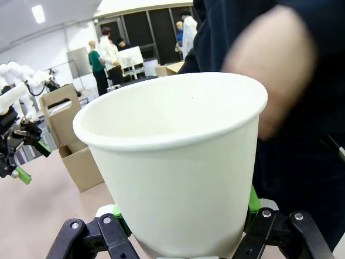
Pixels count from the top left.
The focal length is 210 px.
farther of the point at (102, 38) and the point at (150, 43): The point at (150, 43).
the point at (36, 9) observed depth: 319 cm.
range to the point at (43, 92): 188 cm.
the point at (16, 230) distance from viewpoint: 33 cm.
direct distance the point at (36, 9)–the point at (102, 38): 164 cm.
camera depth of the point at (59, 31): 497 cm.
the point at (105, 23) z-depth: 542 cm.
